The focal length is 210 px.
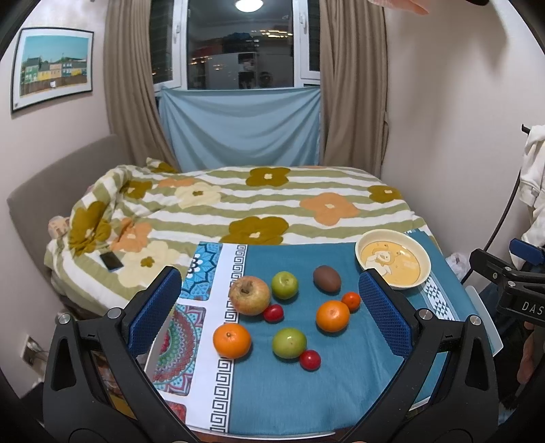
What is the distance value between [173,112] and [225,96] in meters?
0.441

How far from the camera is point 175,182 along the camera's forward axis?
1.220m

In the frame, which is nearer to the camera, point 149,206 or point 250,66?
point 149,206

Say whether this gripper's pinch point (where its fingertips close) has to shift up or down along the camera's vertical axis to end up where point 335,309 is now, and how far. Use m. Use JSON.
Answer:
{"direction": "down", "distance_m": 0.132}

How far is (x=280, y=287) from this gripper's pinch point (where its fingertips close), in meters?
0.253

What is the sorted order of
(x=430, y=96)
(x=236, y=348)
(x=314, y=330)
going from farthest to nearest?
(x=430, y=96) > (x=314, y=330) > (x=236, y=348)

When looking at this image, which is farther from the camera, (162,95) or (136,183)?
(162,95)

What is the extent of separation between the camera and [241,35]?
122.0 centimetres

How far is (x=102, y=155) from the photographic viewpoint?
110.4 centimetres

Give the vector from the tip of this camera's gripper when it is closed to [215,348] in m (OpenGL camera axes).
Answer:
(-0.083, -0.179, -0.130)

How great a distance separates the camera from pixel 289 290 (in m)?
0.358

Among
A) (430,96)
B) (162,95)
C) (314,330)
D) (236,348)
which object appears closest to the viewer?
(236,348)

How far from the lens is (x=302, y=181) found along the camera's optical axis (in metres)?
1.240

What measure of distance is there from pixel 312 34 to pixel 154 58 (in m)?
1.285

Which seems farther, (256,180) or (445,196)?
(256,180)

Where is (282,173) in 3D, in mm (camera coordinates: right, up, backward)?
(77, 228, -1332)

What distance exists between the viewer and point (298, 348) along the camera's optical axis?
255mm

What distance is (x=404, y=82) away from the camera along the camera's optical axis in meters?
1.005

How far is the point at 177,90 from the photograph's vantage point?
1351 millimetres

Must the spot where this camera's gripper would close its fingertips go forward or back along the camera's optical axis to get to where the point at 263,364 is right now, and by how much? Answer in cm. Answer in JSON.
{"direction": "forward", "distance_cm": 13.4}

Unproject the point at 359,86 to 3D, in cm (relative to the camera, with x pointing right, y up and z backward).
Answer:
(66.4, 91.7, -127.8)

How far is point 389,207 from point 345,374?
933 mm

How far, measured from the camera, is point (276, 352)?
10.25 inches

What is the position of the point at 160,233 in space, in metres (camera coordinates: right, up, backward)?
(-0.502, -0.112, -0.865)

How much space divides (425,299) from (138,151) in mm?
1968

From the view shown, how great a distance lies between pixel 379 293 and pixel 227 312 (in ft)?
1.094

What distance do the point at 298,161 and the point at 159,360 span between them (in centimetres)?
167.9
